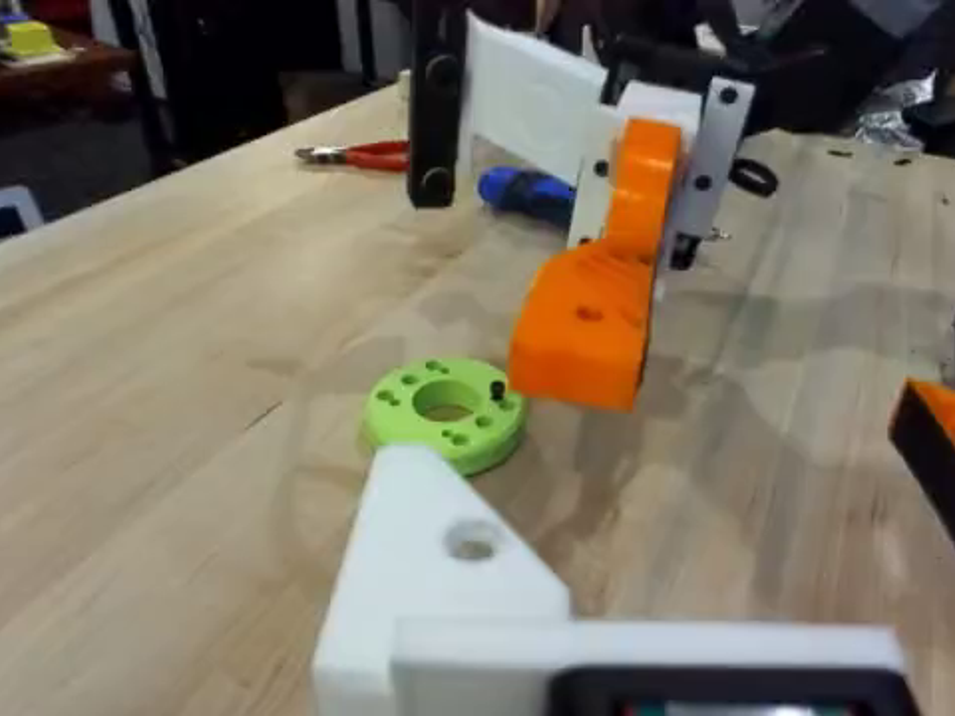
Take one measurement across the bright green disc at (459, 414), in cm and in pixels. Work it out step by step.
Actual size ≈ 8.9 cm
Edge pixels: (375, 387), (519, 433)
Apparent size = √((519 − 375)² + (433 − 387)²) = 151 px
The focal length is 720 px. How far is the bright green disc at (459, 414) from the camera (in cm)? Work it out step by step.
Distance = focal length × actual size / apparent size = 720 × 8.9 / 151 = 42.4 cm
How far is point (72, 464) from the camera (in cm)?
38.0
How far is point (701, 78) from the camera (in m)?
0.303
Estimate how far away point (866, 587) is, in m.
0.351
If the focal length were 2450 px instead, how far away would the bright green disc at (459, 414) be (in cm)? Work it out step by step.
Distance = focal length × actual size / apparent size = 2450 × 8.9 / 151 = 144.4 cm
